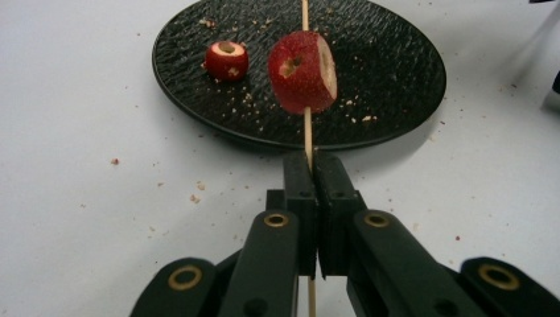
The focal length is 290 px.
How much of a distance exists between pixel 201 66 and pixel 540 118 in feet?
0.817

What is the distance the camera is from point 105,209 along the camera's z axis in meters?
0.145

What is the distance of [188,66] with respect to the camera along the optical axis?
0.197m

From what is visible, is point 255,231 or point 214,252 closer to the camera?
point 255,231

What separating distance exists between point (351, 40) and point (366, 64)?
0.036 metres

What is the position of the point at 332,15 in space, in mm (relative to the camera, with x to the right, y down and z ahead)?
(48, -132, 263)

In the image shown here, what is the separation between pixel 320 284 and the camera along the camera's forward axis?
4.63 inches

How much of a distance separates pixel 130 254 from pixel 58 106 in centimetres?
12.6

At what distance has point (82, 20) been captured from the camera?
260mm

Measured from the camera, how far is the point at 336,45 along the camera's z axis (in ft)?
0.788

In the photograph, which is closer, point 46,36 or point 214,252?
point 214,252

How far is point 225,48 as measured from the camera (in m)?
0.192

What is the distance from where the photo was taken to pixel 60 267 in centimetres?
12.6

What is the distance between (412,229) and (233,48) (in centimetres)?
15.7

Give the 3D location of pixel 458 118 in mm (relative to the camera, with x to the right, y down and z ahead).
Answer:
(128, -29, 204)

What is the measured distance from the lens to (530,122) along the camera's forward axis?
0.672 feet

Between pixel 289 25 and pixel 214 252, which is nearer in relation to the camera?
pixel 214 252
